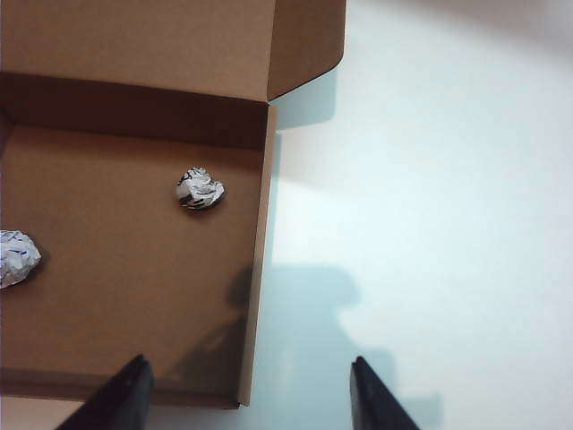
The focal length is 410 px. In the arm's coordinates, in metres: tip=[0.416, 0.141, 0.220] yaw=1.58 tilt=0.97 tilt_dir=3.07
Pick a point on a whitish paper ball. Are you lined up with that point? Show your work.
Whitish paper ball: at (21, 257)
Where the gripper would land if lowered vertically: (245, 383)
Error right in the image ≈ -0.147 m
Error up in the image ≈ 0.070 m
Image right, in the arm's axes = (cos(yaw), sin(yaw)) = (cos(1.58), sin(1.58)) = (-0.009, 1.000)
Image up, in the arm's axes = (-sin(yaw), cos(yaw)) = (-1.000, -0.009)
Move = error right * image right + error up * image up = -0.147 * (-0.009, 1.000) + 0.070 * (-1.000, -0.009) = (-0.069, -0.148) m
Goal = tip + move = (0.416, 0.141) + (-0.069, -0.148) = (0.347, -0.007) m
Distance to move = sqrt((-0.069)^2 + (-0.148)^2) = 0.163 m
Lined up (within 0.02 m)? 0.163 >= 0.02, so no
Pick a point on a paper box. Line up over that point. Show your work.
Paper box: at (126, 93)
Where the gripper would land if lowered vertically: (245, 383)
Error right in the image ≈ -0.092 m
Error up in the image ≈ 0.177 m
Image right, in the arm's axes = (cos(yaw), sin(yaw)) = (cos(1.58), sin(1.58)) = (-0.009, 1.000)
Image up, in the arm's axes = (-sin(yaw), cos(yaw)) = (-1.000, -0.009)
Move = error right * image right + error up * image up = -0.092 * (-0.009, 1.000) + 0.177 * (-1.000, -0.009) = (-0.176, -0.094) m
Goal = tip + move = (0.416, 0.141) + (-0.176, -0.094) = (0.240, 0.047) m
Distance to move = sqrt((-0.176)^2 + (-0.094)^2) = 0.200 m
Lined up before the move (within 0.02 m)? 0.200 >= 0.02, so no
